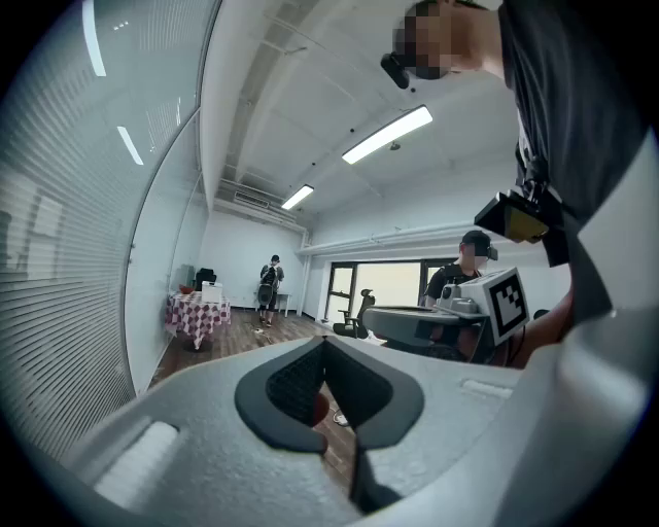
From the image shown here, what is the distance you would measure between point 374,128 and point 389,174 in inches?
42.25

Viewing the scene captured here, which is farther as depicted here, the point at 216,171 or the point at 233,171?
the point at 233,171

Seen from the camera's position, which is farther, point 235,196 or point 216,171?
point 235,196

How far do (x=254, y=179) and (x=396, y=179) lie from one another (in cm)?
340.6

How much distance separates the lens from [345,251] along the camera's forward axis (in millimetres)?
4159

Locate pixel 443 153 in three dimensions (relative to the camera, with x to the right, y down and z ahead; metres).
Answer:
(1.858, -1.729, 1.855)

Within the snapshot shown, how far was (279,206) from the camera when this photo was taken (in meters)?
4.313

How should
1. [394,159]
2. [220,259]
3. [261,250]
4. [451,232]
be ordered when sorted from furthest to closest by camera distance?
[261,250] → [220,259] → [394,159] → [451,232]

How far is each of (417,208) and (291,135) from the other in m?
2.586

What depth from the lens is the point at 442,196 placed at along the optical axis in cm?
219.9

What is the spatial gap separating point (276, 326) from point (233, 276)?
1.968 m

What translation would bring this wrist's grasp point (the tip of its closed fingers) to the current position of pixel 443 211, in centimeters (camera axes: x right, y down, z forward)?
(192.3, -88.8, 207.0)

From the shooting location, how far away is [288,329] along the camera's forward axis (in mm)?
3308

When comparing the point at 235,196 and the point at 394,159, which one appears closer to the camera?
the point at 394,159

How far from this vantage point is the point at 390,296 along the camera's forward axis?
3.113m

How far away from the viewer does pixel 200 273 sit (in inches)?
130.34

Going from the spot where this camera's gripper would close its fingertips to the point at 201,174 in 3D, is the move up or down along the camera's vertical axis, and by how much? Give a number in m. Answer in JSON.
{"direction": "up", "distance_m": 1.302}

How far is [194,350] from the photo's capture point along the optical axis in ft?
4.965

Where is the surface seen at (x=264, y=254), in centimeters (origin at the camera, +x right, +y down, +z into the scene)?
(-194.0, -20.8, 458.8)

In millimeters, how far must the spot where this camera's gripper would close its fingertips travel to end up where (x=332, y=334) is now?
3809

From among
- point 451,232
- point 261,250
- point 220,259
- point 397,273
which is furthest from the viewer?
point 261,250

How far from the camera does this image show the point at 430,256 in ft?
8.072

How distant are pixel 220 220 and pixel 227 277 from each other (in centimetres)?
160.5

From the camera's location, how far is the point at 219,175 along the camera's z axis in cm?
292.8

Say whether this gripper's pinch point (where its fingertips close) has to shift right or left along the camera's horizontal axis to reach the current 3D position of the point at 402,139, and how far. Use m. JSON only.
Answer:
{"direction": "right", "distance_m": 1.166}

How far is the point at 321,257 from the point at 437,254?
10.476 feet

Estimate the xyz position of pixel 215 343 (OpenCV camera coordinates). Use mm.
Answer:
(-1687, 1241, 1903)
